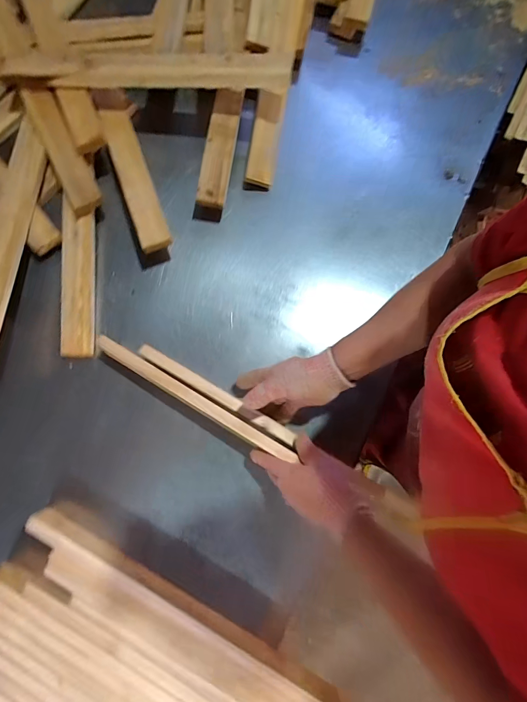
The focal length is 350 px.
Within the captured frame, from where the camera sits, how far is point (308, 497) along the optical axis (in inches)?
18.15

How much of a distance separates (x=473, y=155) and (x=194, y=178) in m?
0.568

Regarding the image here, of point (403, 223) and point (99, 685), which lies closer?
point (99, 685)

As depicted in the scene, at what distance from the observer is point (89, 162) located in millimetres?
651

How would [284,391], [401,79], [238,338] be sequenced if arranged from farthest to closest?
1. [401,79]
2. [238,338]
3. [284,391]

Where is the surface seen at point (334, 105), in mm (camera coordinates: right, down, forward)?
(148, -510, 728)

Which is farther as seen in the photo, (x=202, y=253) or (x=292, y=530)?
(x=202, y=253)

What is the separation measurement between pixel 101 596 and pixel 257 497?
0.863 ft

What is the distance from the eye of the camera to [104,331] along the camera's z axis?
2.014 ft

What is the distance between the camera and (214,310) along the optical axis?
648 mm

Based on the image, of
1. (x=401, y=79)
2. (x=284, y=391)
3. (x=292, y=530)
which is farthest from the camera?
(x=401, y=79)

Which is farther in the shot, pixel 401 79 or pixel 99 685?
pixel 401 79

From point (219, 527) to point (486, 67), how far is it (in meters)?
1.039

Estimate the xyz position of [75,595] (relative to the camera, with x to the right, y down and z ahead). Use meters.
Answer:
(-0.274, 0.357, 0.512)

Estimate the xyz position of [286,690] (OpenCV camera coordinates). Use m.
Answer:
(0.032, 0.475, 0.491)

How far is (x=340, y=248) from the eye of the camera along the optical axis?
2.203ft

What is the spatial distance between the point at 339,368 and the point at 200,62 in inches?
22.81

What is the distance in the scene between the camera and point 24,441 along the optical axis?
0.606m

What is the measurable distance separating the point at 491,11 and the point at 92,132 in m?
0.887

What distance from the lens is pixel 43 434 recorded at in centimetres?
60.8

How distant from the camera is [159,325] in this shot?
25.01 inches

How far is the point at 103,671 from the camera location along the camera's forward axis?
495mm

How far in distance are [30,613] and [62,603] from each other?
0.047 meters
